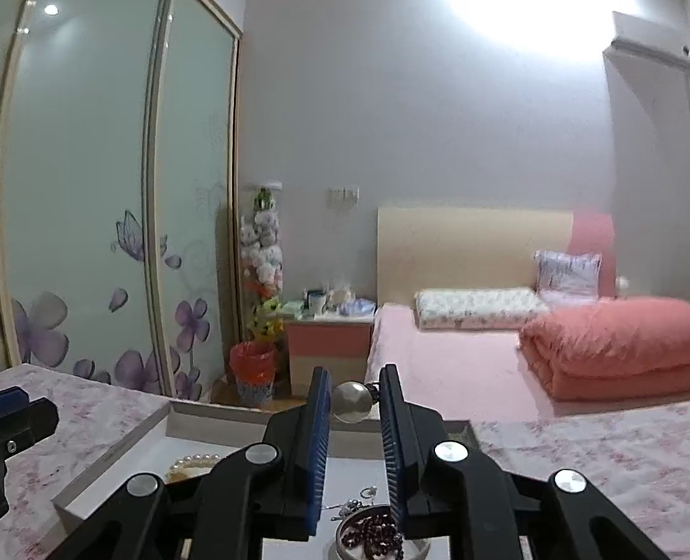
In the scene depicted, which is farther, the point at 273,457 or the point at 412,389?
the point at 412,389

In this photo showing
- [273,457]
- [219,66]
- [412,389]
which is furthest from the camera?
[219,66]

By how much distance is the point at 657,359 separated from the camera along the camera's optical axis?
2.909 feet

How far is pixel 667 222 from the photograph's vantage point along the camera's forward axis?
1952 millimetres

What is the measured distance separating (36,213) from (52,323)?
34.4 centimetres

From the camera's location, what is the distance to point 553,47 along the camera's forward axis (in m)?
1.935

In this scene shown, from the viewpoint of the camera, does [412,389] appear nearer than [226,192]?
Yes

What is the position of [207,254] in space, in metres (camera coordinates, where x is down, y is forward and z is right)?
(-0.139, 2.028, -0.742)

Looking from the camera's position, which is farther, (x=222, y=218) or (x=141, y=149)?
(x=222, y=218)

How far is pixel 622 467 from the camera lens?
0.275 meters

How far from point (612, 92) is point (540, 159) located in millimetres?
805

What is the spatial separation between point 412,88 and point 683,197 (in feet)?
6.698

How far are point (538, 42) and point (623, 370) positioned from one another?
83.32 inches

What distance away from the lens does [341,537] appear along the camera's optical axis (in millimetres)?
236

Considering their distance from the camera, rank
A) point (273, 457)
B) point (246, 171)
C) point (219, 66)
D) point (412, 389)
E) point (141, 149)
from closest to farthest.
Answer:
point (273, 457)
point (412, 389)
point (141, 149)
point (219, 66)
point (246, 171)

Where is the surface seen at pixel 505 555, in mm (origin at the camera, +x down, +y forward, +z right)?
(45, 48, 26)

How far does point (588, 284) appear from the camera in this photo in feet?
6.257

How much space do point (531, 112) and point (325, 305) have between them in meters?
1.692

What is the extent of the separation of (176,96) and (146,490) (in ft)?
6.391

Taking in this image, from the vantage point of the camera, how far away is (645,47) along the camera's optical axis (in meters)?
1.696

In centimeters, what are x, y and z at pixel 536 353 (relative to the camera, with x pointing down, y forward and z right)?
(26.7, 128.6, 69.2)

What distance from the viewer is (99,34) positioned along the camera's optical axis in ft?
3.309

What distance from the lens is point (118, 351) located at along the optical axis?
131.3 centimetres
